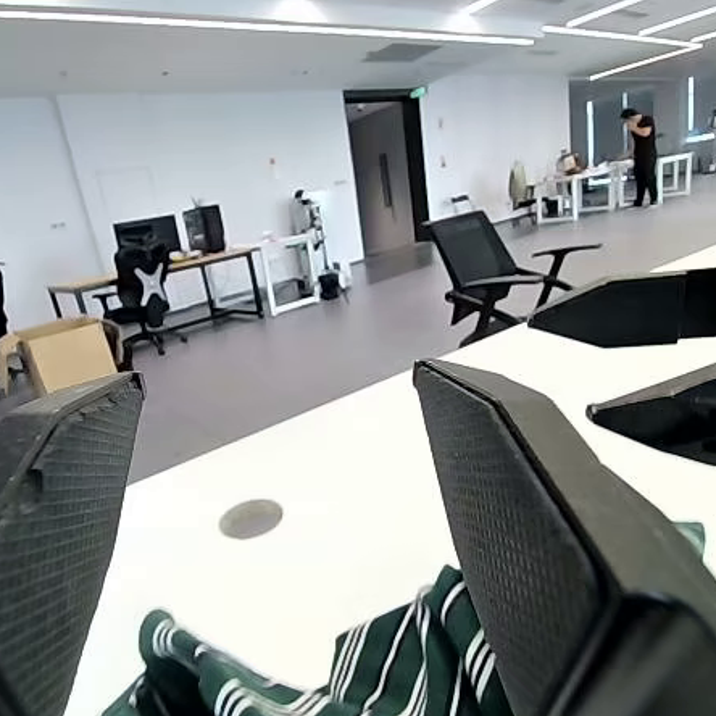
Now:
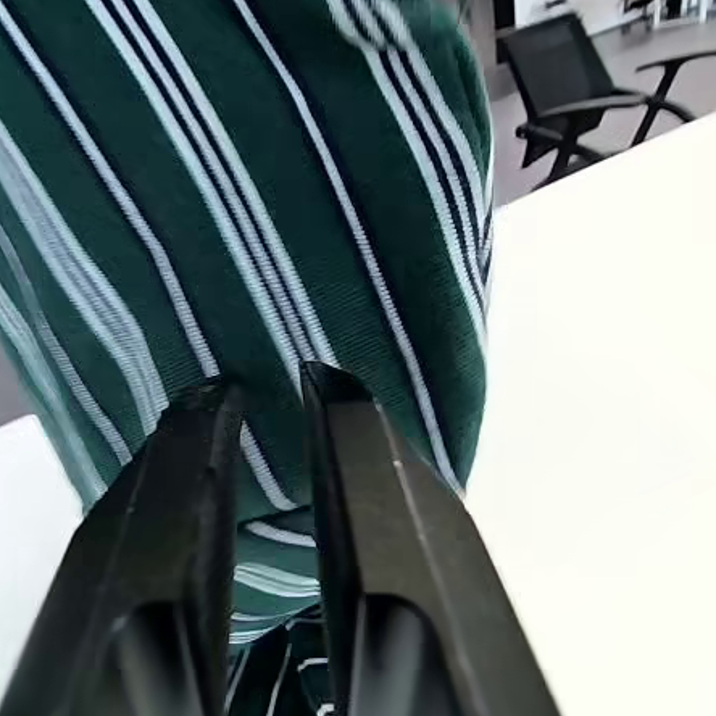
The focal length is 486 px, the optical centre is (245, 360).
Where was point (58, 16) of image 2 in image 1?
moved
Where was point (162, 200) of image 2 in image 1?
moved
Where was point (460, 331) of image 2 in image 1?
moved
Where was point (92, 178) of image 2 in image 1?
moved
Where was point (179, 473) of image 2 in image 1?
on the gripper
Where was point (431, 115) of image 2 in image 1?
moved
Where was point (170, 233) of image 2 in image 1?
moved
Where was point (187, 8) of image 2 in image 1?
moved
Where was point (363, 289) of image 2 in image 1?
moved
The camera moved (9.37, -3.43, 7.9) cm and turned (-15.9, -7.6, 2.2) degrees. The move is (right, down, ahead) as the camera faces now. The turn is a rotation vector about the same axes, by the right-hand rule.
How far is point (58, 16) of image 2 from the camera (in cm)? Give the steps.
Same point in image 1: it moved, so can't triangulate
Depth ≈ 10.1 cm
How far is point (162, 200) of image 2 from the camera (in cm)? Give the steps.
Same point in image 1: it moved, so can't triangulate
Depth ≈ 10.5 cm
